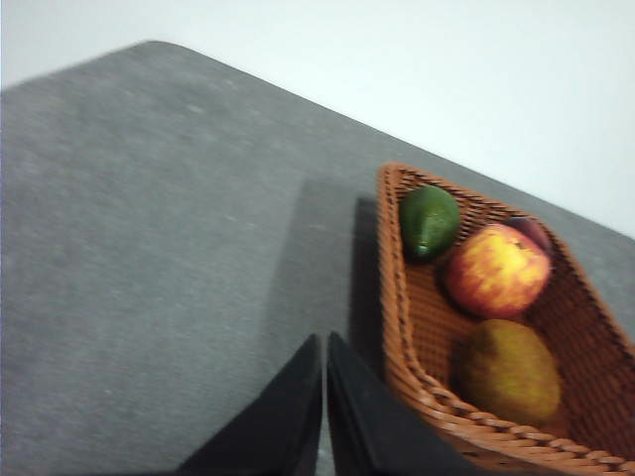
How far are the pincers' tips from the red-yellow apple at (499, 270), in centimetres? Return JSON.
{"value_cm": 24}
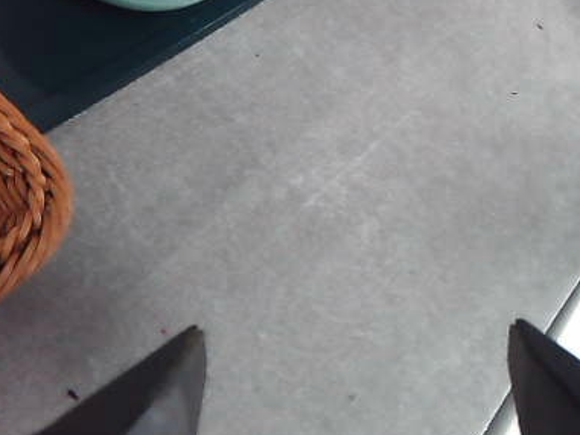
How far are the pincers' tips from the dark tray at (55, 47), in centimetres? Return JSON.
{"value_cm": 27}
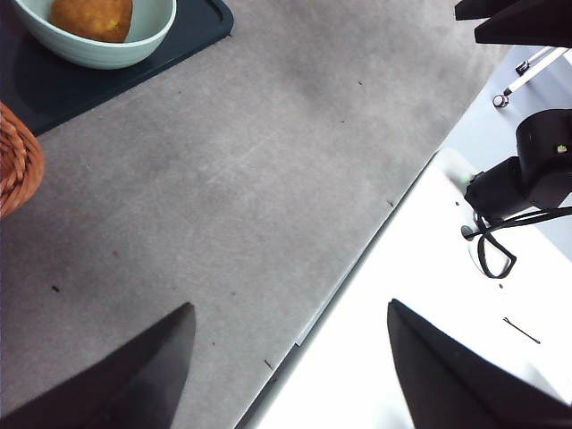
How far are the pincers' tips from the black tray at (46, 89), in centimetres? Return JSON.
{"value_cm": 30}
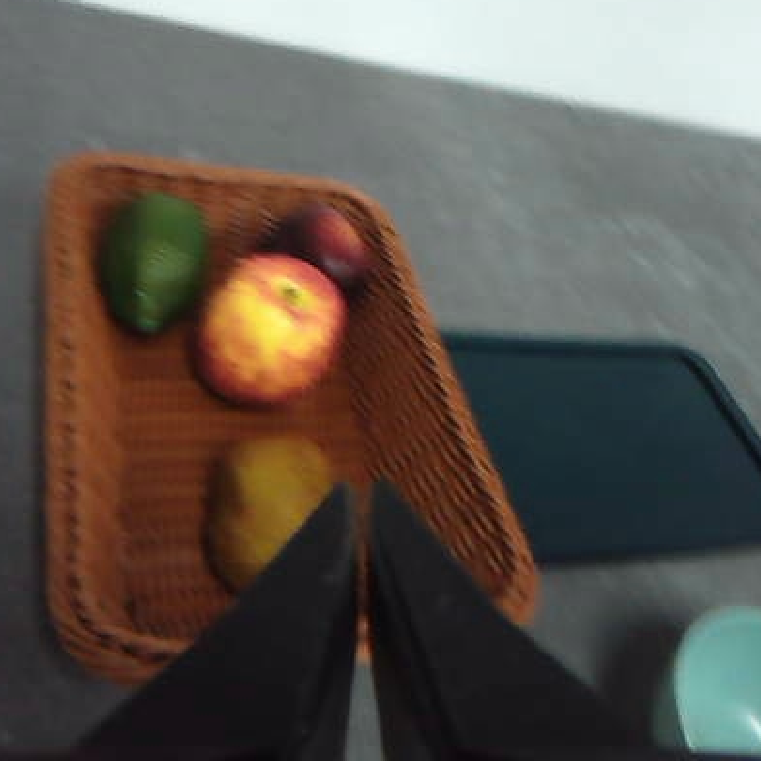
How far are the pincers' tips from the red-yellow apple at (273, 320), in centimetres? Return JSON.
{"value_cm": 29}
